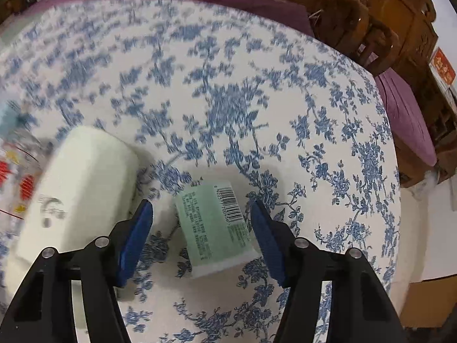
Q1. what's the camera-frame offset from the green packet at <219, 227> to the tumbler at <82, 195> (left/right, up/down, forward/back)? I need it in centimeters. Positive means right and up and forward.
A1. [-8.3, 2.2, -2.0]

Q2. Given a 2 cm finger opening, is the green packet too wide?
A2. yes

